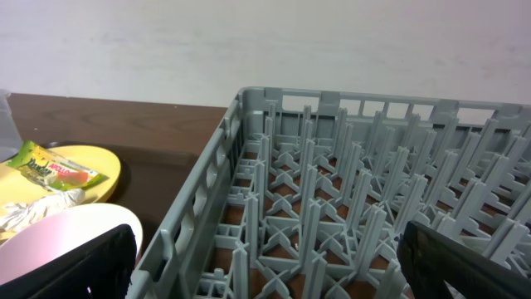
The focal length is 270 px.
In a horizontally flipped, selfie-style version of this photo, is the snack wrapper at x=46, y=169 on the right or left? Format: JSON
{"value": "right"}
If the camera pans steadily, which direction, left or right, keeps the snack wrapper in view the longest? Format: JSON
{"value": "left"}
